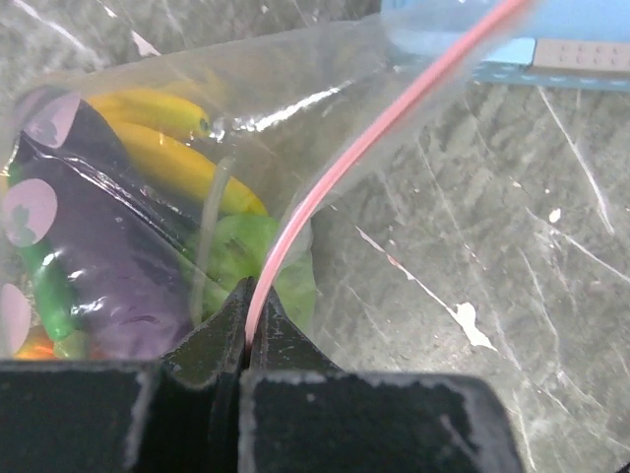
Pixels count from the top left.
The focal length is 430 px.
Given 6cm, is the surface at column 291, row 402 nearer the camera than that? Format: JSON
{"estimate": true}

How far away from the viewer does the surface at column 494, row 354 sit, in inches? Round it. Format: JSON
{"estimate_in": 11}

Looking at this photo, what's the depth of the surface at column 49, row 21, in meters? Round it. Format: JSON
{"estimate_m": 0.30}

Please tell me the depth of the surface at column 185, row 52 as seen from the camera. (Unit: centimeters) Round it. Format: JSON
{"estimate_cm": 29}

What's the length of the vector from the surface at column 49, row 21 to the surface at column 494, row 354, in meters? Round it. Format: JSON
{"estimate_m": 0.40}

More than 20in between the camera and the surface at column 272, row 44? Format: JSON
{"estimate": false}

